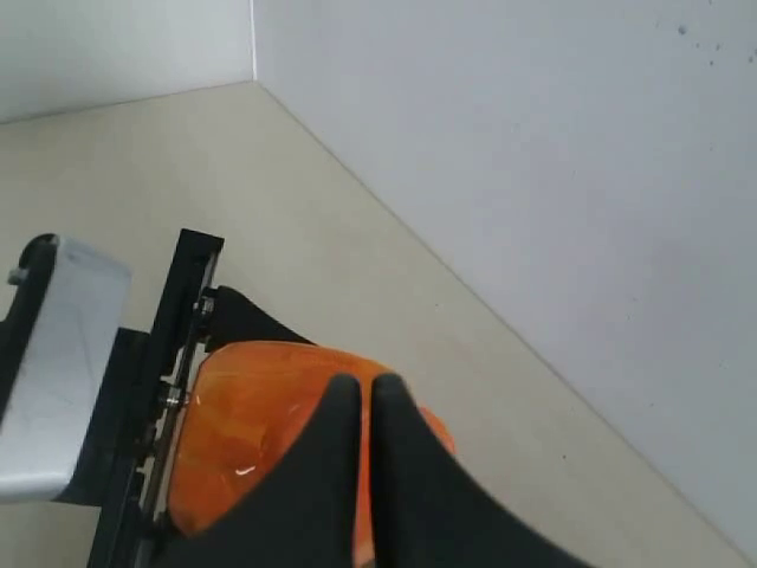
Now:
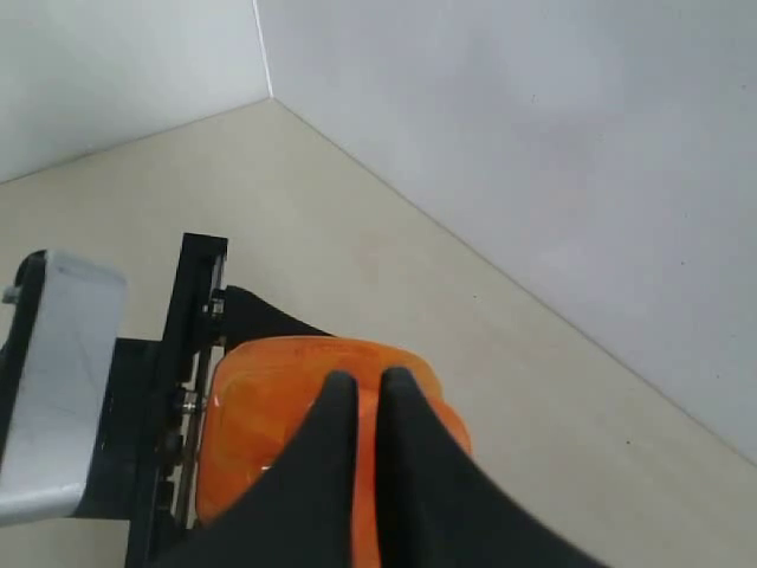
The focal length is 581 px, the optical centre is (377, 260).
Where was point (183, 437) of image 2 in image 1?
[158, 430]
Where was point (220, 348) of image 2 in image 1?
[202, 345]
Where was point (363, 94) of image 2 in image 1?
[353, 97]
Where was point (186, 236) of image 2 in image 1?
[183, 231]
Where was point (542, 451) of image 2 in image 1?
[488, 468]
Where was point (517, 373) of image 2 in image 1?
[472, 390]
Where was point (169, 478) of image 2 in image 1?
[140, 470]
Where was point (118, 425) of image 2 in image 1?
[101, 412]
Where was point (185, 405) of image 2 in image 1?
[168, 399]
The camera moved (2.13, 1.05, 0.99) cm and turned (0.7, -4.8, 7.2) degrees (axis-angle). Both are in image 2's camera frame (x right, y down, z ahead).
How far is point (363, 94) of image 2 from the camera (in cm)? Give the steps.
In image 1: (353, 97)
Lens distortion: small
Corrected for the turn = (353, 97) rotated by (-0.7, 4.8, -7.2) degrees = (382, 106)
Parallax in x = 382 - 363 = 19 px
Pixels from centre = 382 - 377 = 5 px
Depth = (focal length × move right - pixels from centre × move ahead) / parallax = (581 × 2.13 - 5 × 0.99) / 19 = (1237.53 - 4.95) / 19 = 1232.58 / 19 = 64.9 cm
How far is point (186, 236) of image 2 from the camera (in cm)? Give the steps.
In image 1: (183, 231)
Lens distortion: small
Corrected for the turn = (183, 231) rotated by (-0.7, 4.8, -7.2) degrees = (234, 260)
Parallax in x = 234 - 186 = 48 px
Pixels from centre = 234 - 377 = -143 px
Depth = (focal length × move right - pixels from centre × move ahead) / parallax = (581 × 2.13 - (-143) × 0.99) / 48 = (1237.53 - (-141.57)) / 48 = 1379.1 / 48 = 28.7 cm
